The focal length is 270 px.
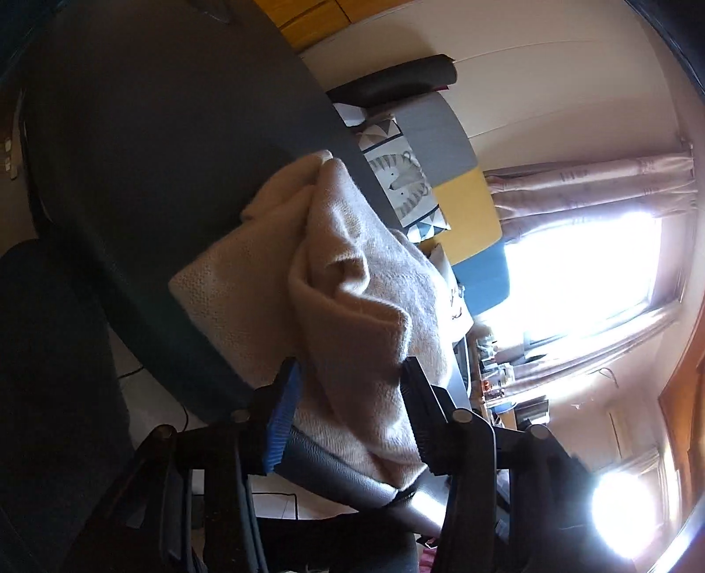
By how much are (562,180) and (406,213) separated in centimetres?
89.5

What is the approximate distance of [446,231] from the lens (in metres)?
1.100

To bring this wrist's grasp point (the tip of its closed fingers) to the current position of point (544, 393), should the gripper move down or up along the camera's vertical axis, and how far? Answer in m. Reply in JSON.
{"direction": "down", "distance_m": 0.952}

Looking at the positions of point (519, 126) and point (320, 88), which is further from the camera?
point (519, 126)

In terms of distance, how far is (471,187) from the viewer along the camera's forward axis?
1021 millimetres

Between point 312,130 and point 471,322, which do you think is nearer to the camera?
point 312,130

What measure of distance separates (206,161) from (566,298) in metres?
2.026

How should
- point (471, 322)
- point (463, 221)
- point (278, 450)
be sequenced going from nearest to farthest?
point (278, 450) → point (463, 221) → point (471, 322)

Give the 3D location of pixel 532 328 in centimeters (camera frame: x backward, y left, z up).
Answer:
(-165.8, -136.9, -25.0)

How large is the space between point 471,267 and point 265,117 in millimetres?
1187

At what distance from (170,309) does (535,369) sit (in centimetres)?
226.1

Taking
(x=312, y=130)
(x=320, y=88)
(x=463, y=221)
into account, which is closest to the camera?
(x=312, y=130)

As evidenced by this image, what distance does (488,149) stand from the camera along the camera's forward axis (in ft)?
3.563

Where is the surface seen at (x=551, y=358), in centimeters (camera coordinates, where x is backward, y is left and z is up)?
(-162.8, -159.3, -50.0)

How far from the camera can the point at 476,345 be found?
165.9 centimetres

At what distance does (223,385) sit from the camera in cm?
13.3

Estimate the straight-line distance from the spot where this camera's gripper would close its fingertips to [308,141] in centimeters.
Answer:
30.8

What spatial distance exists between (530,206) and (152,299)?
1.467 meters

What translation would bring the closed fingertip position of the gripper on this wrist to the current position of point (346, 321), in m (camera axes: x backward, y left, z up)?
(0.011, 0.000, 0.023)

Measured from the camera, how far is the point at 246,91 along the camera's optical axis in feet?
0.741

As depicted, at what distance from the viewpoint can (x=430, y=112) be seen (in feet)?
2.878

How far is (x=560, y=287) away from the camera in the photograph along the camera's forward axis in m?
1.367

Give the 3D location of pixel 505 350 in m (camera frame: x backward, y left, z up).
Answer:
(-1.817, -1.223, -0.432)

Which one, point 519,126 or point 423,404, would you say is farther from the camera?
point 519,126

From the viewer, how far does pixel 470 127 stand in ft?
3.403

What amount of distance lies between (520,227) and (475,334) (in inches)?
34.21

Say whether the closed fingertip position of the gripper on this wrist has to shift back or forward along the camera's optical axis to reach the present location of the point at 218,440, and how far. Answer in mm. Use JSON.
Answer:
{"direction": "back", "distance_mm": 65}
